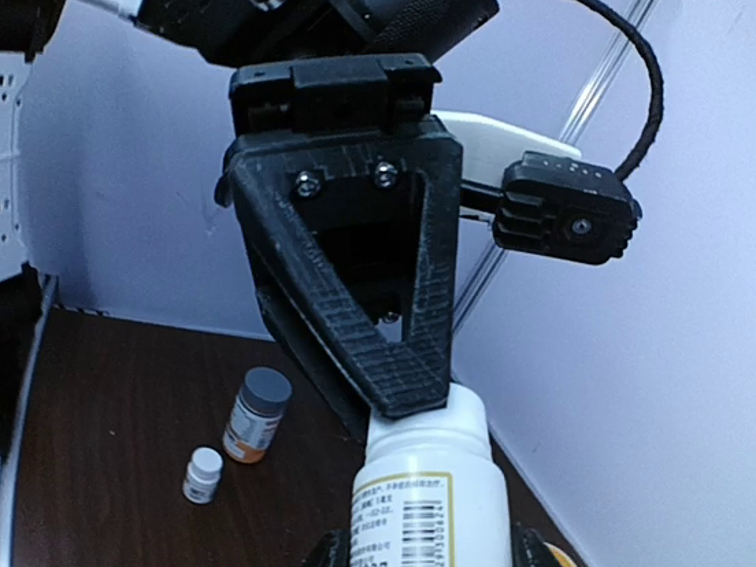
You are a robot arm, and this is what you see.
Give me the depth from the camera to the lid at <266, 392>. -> Depth: 44.5 centimetres.
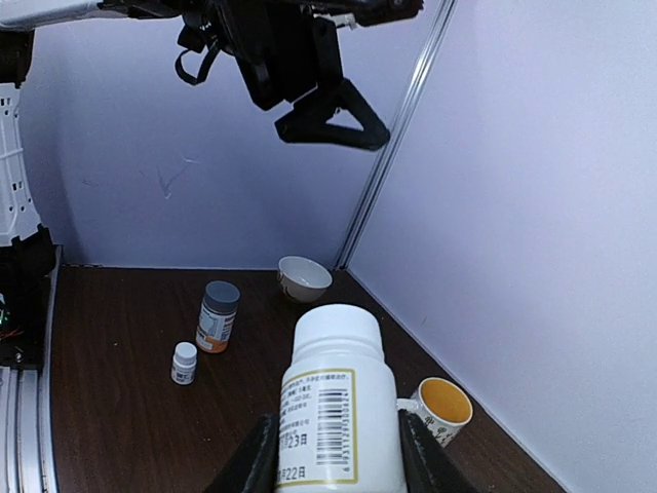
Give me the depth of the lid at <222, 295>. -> Depth: 47.2 centimetres.
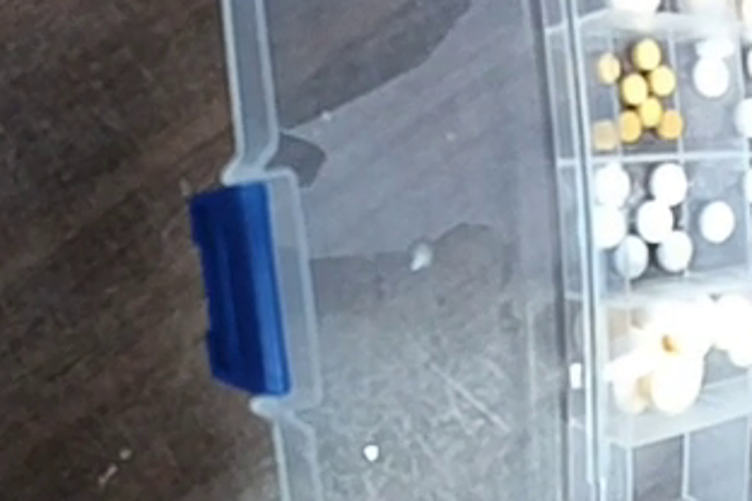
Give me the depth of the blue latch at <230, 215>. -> Depth: 9.4 centimetres.
